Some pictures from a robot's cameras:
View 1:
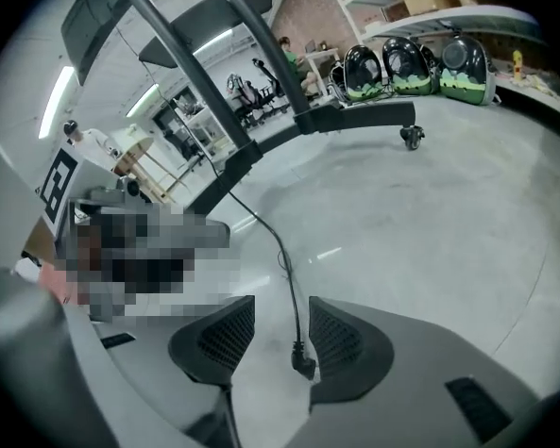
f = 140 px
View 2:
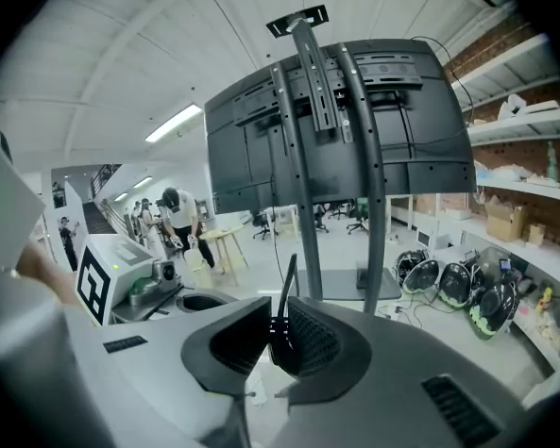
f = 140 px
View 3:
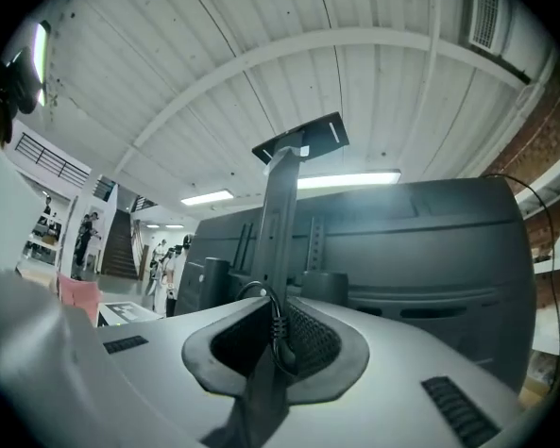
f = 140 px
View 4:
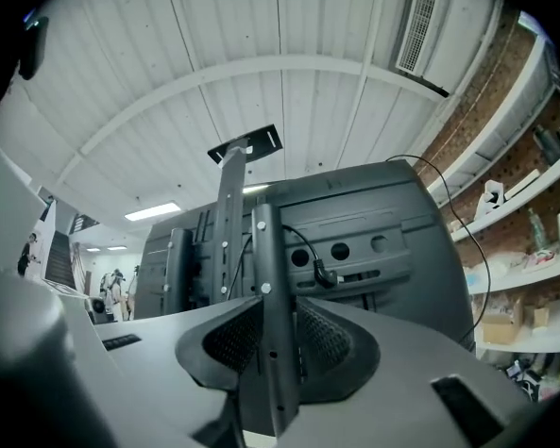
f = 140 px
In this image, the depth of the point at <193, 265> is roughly 29.0 cm.
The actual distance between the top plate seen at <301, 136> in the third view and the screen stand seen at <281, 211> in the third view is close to 19.5 cm.
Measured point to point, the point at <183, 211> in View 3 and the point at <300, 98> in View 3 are 444.9 cm apart.
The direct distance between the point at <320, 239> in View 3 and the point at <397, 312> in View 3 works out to 17.7 cm.
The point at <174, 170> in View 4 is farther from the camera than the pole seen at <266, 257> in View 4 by 150.4 cm.
